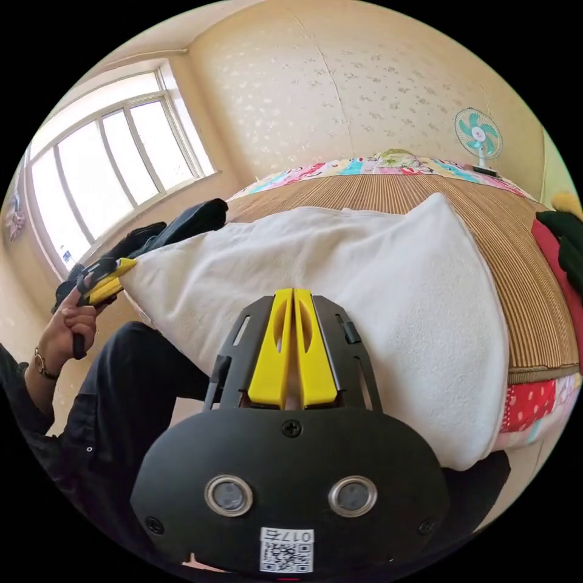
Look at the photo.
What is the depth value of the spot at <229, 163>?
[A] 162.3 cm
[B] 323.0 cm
A
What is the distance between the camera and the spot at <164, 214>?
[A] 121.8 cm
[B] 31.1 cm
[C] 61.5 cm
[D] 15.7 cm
A
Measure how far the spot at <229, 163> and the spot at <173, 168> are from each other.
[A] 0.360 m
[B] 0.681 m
B
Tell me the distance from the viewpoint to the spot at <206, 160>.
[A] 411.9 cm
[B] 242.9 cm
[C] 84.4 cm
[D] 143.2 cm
D
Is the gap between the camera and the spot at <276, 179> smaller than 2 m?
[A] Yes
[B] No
A
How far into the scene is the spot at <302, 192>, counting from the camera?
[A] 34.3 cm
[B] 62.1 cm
B
